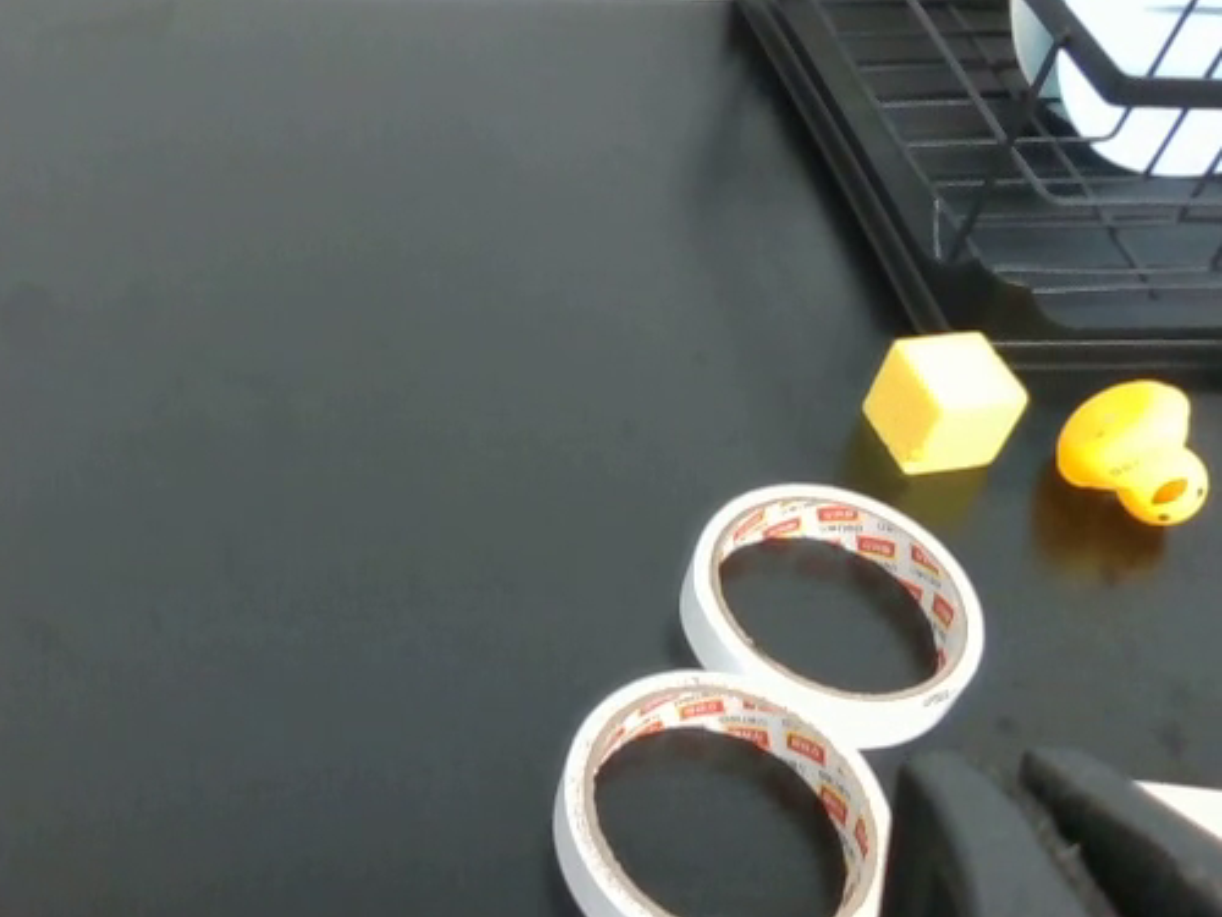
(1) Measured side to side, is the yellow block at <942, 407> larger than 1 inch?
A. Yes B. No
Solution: A.
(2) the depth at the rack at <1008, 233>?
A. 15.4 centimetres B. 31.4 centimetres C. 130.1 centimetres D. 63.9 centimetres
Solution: D.
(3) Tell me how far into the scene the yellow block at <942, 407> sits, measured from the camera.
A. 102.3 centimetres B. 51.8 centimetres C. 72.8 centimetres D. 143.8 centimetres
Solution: B.
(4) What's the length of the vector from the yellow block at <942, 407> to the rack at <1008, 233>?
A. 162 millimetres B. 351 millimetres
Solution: A.
